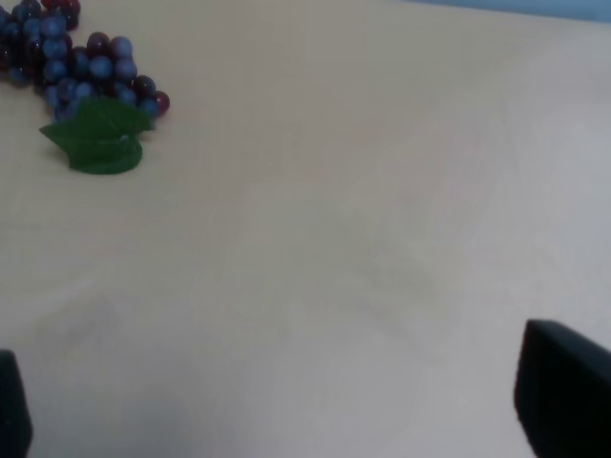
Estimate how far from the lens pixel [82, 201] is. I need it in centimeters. 45.7 cm
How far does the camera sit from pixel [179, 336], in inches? 15.5 in
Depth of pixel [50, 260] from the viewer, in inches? 16.7 in
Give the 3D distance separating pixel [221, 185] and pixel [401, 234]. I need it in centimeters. 14.9 cm
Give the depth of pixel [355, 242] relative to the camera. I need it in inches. 17.6 in
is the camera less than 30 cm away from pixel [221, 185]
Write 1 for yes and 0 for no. 0
